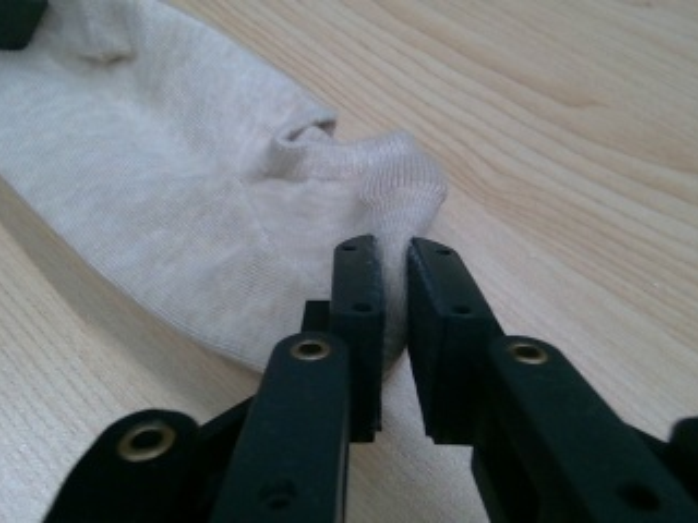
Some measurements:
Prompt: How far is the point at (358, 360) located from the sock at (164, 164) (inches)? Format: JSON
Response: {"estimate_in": 4.1}

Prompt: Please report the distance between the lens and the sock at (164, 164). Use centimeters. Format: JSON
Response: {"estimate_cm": 14.8}

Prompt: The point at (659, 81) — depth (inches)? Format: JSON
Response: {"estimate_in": 8.2}

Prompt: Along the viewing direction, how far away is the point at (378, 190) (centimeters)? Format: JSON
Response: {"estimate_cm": 12.4}

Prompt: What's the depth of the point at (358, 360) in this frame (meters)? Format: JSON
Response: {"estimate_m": 0.077}

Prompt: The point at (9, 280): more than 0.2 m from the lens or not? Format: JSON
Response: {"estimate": false}

